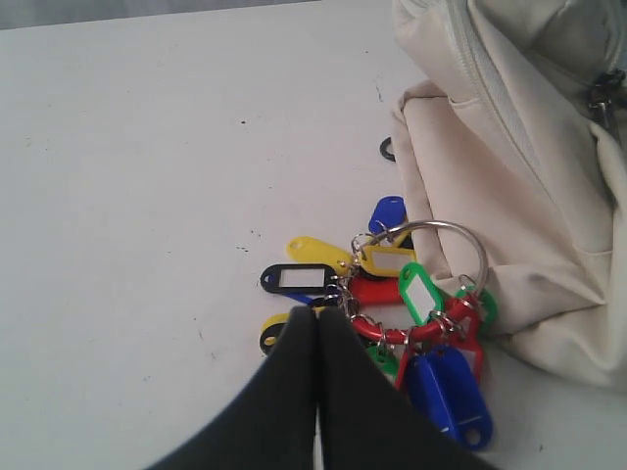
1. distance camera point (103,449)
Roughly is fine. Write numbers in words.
Twenty-three centimetres.
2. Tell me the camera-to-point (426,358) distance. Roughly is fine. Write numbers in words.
Twenty-three centimetres.
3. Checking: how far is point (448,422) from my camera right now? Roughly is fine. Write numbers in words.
Twenty-two centimetres.
